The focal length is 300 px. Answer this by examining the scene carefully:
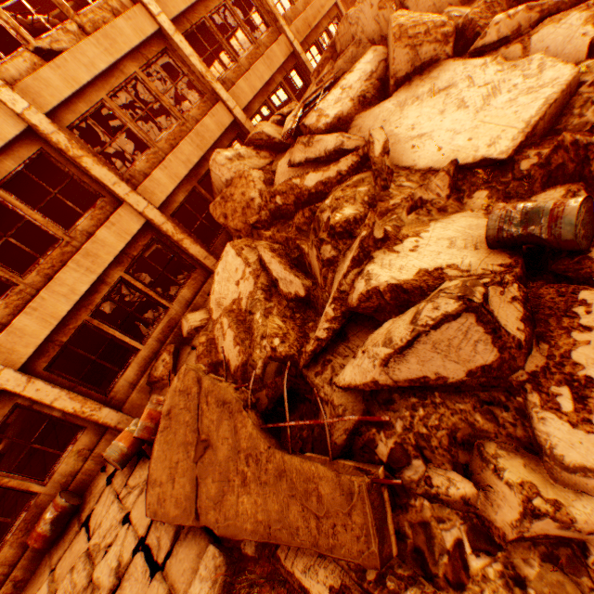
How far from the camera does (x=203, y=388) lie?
169 inches

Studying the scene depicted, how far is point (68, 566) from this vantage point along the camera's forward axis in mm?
5816

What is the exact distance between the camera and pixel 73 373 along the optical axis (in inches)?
562

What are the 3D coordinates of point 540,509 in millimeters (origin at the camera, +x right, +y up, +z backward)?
(1849, -1609, -2254)

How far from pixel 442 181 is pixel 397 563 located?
524 cm

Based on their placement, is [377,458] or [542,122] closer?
[377,458]

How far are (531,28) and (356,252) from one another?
21.1ft

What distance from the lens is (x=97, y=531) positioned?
582 centimetres

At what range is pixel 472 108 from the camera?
5.56m

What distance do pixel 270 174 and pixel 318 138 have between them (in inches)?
85.9

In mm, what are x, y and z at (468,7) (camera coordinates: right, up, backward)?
(5018, 8472, -8703)

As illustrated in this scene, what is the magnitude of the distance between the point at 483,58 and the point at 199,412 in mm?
8352

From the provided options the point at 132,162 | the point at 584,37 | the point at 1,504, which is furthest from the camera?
the point at 132,162

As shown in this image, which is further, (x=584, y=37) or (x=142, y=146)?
(x=142, y=146)

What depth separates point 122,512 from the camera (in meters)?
5.69

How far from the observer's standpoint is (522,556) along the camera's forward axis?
2447 millimetres

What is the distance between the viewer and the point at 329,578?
303 cm

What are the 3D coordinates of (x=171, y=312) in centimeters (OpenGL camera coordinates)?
(-371, -45, -877)

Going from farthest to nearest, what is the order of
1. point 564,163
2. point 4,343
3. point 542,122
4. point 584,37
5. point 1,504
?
point 1,504 > point 4,343 > point 584,37 > point 542,122 > point 564,163

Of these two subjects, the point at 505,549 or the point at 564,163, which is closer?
the point at 505,549

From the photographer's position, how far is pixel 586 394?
2537 mm

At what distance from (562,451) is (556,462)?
0.11 meters

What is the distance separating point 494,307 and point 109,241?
27.7ft
